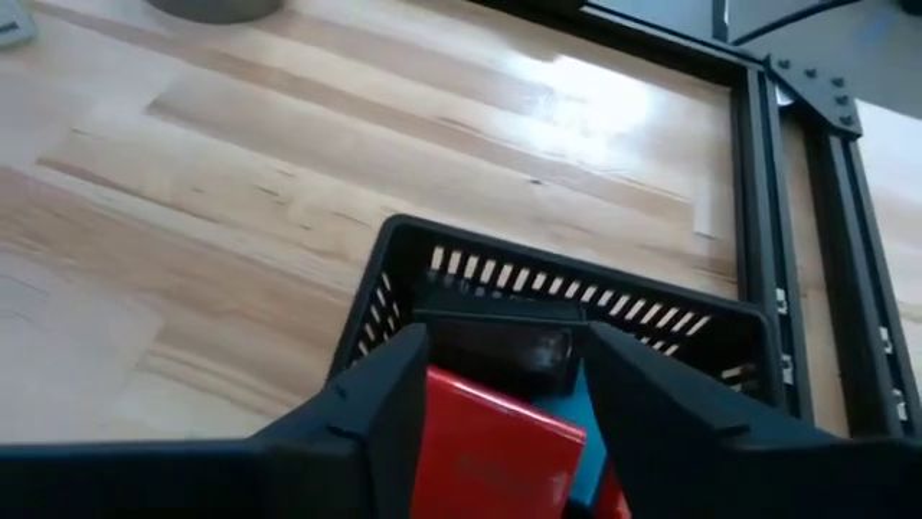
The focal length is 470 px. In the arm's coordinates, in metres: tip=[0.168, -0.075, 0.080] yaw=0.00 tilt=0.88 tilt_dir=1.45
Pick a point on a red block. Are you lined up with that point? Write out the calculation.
Red block: at (500, 451)
Where the gripper would land if lowered straight down: (484, 384)
Offset right in the image ≈ 0.006 m
Offset up in the image ≈ -0.019 m
Image right, in the arm's axes = (cos(yaw), sin(yaw)) = (cos(0.00), sin(0.00)) = (1.000, 0.000)
Image up, in the arm's axes = (-sin(yaw), cos(yaw)) = (0.000, 1.000)
Move = offset right · image right + offset up · image up = 0.006 · (1.000, 0.000) + (-0.019) · (0.000, 1.000) = (0.006, -0.019) m
Target = tip + move = (0.168, -0.075) + (0.006, -0.019) = (0.174, -0.094) m
Distance to move = √(0.006² + (-0.019)²) = 0.01992 m
Lined up (within 0.02 m)? 0.01992 < 0.02, so yes
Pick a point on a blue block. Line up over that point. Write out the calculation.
Blue block: at (571, 408)
Where the gripper would land if lowered straight down: (484, 384)
Offset right in the image ≈ 0.036 m
Offset up in the image ≈ -0.002 m
Image right, in the arm's axes = (cos(yaw), sin(yaw)) = (cos(0.00), sin(0.00)) = (1.000, 0.000)
Image up, in the arm's axes = (-sin(yaw), cos(yaw)) = (0.000, 1.000)
Move = offset right · image right + offset up · image up = 0.036 · (1.000, 0.000) + (-0.002) · (0.000, 1.000) = (0.036, -0.002) m
Target = tip + move = (0.168, -0.075) + (0.036, -0.002) = (0.204, -0.077) m
Distance to move = √(0.036² + (-0.002)²) = 0.036 m
Lined up before the move (within 0.02 m)? 0.036 ≥ 0.02, so no
